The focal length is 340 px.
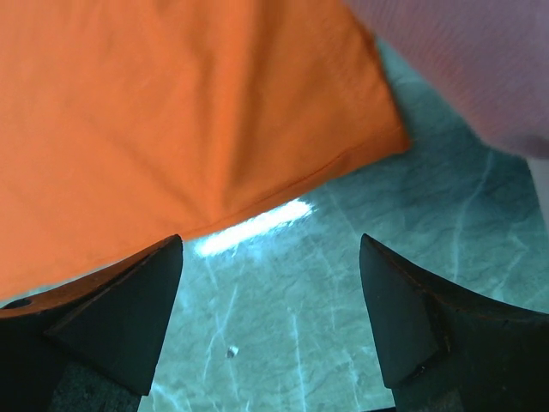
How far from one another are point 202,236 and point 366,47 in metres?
0.135

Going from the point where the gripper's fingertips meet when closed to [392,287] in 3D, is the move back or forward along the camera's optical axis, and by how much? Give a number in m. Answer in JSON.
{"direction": "back", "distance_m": 0.044}

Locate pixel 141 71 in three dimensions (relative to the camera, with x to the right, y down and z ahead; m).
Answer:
(-0.073, -0.070, 0.176)

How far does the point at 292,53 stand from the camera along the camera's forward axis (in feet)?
0.506

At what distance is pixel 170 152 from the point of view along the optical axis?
189 mm

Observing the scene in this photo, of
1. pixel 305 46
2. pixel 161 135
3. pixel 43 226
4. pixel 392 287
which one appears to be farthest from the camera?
pixel 43 226

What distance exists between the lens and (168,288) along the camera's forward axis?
13.2 cm

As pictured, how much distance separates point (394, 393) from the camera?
0.104 meters

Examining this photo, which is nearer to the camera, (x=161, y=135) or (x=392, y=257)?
(x=392, y=257)

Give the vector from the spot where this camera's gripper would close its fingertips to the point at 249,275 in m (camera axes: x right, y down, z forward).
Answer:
(-0.014, 0.025, 0.058)

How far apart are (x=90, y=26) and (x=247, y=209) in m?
0.126

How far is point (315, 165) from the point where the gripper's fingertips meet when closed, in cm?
4.9

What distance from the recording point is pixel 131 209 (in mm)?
209

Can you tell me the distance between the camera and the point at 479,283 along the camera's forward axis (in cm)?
17.4

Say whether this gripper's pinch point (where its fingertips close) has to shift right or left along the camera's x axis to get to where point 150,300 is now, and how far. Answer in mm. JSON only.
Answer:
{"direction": "left", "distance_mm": 39}

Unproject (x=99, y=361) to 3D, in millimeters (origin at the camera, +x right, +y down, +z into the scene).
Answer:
(-45, 39, 83)

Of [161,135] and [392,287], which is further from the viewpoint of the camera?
[161,135]

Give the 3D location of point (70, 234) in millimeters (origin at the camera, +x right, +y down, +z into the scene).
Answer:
(-145, 21, 230)

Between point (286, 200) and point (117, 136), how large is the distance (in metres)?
0.104

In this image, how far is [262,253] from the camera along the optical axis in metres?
0.199

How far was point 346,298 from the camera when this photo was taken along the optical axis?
196 mm

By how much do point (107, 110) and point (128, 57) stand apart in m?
0.033

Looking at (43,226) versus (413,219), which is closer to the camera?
(413,219)

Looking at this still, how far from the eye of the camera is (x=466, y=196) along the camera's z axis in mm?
160

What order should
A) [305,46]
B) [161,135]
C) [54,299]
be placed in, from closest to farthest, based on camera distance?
1. [54,299]
2. [305,46]
3. [161,135]

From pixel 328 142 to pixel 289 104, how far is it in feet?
0.086

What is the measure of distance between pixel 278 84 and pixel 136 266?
4.10 inches
